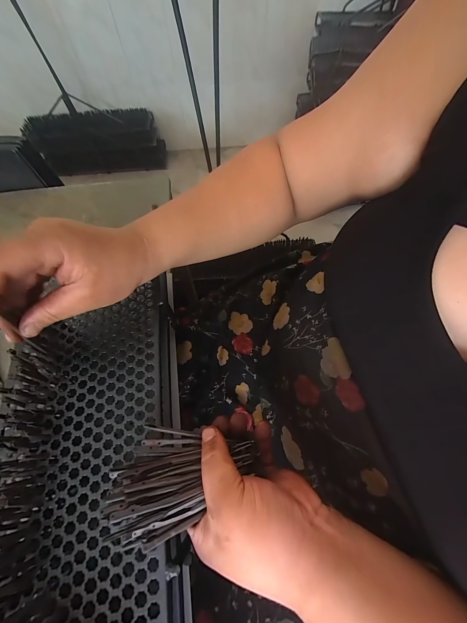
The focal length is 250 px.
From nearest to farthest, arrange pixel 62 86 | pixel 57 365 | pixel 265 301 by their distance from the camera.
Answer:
pixel 57 365, pixel 265 301, pixel 62 86

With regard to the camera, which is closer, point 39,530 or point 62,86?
point 39,530

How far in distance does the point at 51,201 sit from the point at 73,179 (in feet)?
3.149

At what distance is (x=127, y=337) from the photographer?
25.7 centimetres

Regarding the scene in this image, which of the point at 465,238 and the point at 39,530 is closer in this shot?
the point at 465,238

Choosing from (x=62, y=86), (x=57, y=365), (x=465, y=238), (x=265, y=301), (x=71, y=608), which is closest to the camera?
(x=465, y=238)

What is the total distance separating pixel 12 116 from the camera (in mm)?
1057

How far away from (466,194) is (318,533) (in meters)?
0.229

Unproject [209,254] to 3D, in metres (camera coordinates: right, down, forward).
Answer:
(-0.028, -0.068, 0.303)

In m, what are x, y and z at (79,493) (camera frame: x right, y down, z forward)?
(-0.123, 0.145, 0.201)

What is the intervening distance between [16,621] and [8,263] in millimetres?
240

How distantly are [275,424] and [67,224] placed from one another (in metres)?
0.293

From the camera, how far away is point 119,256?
0.205m

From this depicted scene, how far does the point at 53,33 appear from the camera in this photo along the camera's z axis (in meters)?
0.778

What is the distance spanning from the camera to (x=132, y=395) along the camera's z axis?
0.232m

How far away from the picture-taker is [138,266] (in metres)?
0.222

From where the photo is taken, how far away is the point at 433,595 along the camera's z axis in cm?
16.0

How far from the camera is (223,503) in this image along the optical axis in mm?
166

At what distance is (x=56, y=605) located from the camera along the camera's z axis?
0.578 ft

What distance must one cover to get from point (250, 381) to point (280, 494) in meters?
0.183

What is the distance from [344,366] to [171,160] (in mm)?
1492

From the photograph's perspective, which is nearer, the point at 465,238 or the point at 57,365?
the point at 465,238

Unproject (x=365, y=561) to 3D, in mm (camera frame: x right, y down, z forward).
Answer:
(84, 159, 162)
